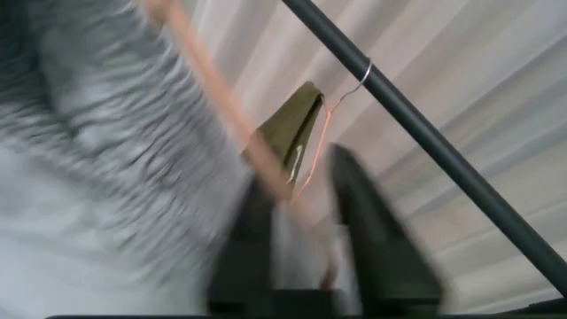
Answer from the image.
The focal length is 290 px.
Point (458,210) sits 98.1cm from the camera.
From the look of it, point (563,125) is 74.9cm from the camera.
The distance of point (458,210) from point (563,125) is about 37.9cm.
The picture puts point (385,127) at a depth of 102.2cm.
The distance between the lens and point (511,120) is 80.7cm.
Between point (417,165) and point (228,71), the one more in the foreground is point (417,165).
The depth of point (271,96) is 127.3cm.
